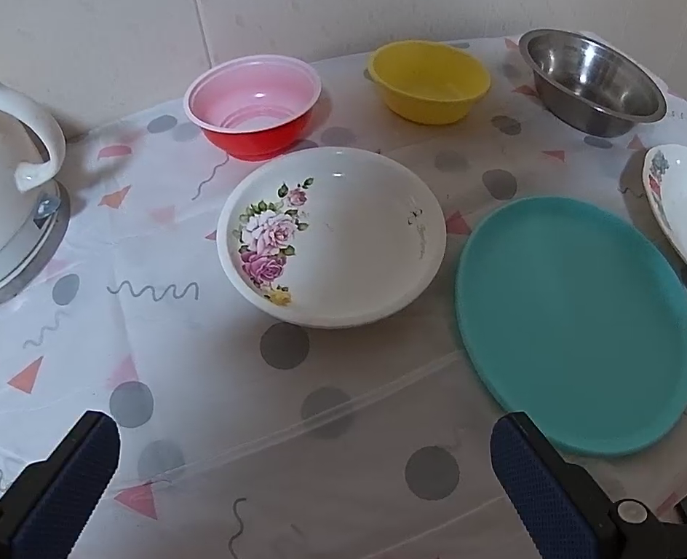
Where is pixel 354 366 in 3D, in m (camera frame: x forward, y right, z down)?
(0.265, 0.007, 0.052)

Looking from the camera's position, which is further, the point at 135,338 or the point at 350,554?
the point at 135,338

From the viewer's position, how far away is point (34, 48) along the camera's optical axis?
294mm

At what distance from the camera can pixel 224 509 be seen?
0.216 m

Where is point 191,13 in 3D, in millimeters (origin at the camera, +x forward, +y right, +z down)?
(358, -140, -257)

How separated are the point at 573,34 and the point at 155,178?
47.8cm

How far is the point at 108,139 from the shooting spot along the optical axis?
1.258 feet

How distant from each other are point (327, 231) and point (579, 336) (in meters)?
0.193

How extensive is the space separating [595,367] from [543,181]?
168mm

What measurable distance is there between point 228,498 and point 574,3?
784 millimetres

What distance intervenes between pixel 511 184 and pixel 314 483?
27.4cm

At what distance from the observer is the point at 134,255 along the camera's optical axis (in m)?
0.308

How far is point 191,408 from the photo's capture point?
247 mm

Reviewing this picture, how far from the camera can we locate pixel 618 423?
0.237 m

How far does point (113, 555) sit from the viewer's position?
19.4cm

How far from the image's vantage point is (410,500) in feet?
0.729

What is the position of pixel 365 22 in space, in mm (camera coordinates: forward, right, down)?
(451, 31, -293)

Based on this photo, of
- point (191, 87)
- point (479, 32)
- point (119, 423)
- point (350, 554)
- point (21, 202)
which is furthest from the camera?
point (479, 32)

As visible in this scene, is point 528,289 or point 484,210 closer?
point 528,289

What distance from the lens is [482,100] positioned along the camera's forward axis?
41.5 centimetres

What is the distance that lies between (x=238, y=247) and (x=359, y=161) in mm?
116

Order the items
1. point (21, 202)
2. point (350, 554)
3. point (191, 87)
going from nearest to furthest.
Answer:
point (350, 554) → point (21, 202) → point (191, 87)

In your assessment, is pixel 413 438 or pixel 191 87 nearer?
pixel 413 438
